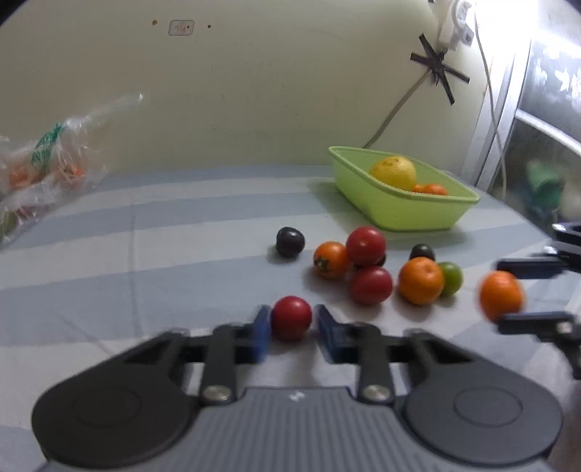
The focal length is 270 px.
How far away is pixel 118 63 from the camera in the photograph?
0.235 metres

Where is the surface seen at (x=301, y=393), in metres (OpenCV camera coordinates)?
(0.001, 0.034, 0.057)

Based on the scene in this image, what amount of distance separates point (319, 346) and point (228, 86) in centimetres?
35.9

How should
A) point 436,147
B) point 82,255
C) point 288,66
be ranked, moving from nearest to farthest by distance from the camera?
1. point 82,255
2. point 288,66
3. point 436,147

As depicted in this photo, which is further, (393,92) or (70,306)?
(393,92)

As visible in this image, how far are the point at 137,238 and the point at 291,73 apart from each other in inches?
12.80

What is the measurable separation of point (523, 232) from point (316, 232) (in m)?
0.433

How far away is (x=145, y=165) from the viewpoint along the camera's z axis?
34.4 cm

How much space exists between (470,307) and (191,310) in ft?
0.746

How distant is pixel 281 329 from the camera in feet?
0.487

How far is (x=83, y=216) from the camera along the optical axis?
0.227m

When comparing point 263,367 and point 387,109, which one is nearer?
point 263,367

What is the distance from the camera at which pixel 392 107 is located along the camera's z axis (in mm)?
460

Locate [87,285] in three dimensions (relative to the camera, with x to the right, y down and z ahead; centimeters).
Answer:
(-15.7, 2.7, 15.8)

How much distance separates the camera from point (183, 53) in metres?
0.270

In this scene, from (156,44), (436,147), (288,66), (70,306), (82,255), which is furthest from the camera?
(436,147)

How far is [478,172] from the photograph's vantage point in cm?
64.8

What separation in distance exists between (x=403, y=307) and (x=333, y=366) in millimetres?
79

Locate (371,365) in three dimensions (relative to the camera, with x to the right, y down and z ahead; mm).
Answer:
(23, 35, 75)

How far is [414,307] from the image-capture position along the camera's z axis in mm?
195

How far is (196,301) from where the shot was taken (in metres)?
0.170

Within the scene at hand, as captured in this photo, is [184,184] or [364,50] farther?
[364,50]

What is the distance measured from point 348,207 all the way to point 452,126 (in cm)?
48.7
